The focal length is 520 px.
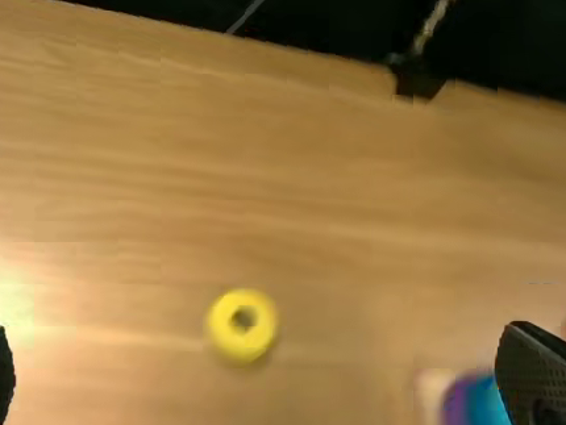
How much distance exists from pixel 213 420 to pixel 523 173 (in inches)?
16.90

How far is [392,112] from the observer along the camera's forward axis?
1.858 feet

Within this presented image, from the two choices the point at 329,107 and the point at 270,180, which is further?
the point at 329,107

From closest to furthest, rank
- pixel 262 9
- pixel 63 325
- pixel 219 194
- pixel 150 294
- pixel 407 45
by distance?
pixel 63 325 → pixel 150 294 → pixel 219 194 → pixel 407 45 → pixel 262 9

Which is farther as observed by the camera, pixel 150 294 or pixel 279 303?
pixel 279 303

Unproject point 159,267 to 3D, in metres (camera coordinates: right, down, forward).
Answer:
(-0.090, 0.040, 0.375)

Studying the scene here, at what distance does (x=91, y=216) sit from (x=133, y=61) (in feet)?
0.612

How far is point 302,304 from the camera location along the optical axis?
1.298 ft

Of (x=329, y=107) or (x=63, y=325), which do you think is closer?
(x=63, y=325)

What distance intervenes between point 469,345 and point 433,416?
8.6 cm

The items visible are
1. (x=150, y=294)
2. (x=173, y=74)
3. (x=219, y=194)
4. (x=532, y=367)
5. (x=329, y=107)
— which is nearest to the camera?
(x=532, y=367)

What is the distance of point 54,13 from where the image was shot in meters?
0.492

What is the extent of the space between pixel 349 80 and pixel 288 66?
72 millimetres

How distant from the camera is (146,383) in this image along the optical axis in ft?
1.074

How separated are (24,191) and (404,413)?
1.043 feet

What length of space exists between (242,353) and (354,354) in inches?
3.57

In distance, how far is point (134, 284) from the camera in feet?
1.186

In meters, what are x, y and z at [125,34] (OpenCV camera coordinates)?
(-0.161, -0.182, 0.506)

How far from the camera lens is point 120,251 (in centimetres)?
37.2

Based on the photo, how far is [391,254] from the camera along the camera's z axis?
0.450 m

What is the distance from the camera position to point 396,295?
428 millimetres

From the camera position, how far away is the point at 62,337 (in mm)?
326

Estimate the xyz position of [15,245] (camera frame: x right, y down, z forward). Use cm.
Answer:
(-18.7, 2.3, 34.8)
